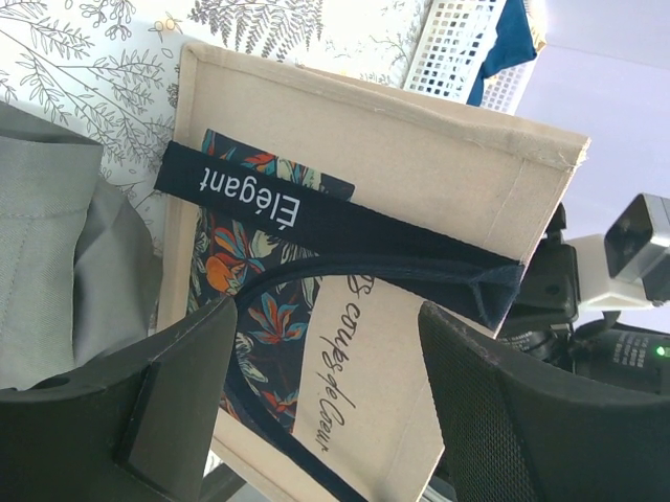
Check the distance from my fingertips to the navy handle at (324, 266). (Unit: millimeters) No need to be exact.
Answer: I'd put it at 93 millimetres.
